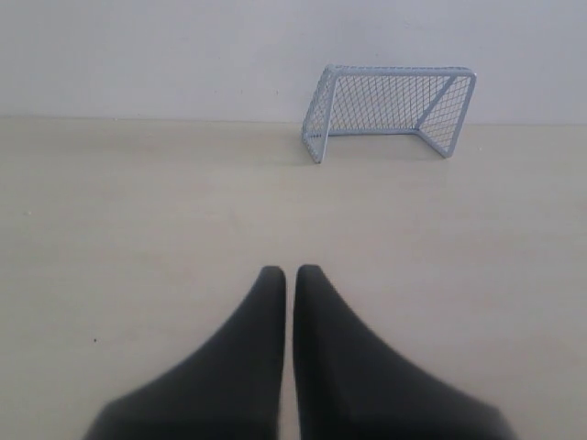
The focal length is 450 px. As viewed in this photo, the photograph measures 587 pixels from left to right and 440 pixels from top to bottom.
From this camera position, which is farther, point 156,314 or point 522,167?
point 522,167

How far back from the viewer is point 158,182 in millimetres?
512

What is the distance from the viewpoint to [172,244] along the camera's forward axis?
42.3 cm

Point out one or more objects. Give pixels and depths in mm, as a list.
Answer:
- goal [390,109]: 678 mm

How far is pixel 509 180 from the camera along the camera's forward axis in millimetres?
599

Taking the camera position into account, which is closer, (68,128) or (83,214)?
(83,214)

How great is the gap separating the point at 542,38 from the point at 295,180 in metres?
0.456

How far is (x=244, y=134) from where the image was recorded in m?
0.644

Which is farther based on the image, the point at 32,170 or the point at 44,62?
the point at 44,62

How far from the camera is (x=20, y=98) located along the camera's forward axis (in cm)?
60.3

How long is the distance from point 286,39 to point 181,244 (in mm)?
343

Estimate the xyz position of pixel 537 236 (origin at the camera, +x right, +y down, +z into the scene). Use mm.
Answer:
(264, 40, 489)

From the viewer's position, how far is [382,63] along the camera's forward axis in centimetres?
67.0

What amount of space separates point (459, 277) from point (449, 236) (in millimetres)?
65

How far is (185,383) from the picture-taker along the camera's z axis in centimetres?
6.2

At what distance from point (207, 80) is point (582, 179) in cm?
53.2

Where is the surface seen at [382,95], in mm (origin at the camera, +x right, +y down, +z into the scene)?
(133, -152, 662)

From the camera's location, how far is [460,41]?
671mm
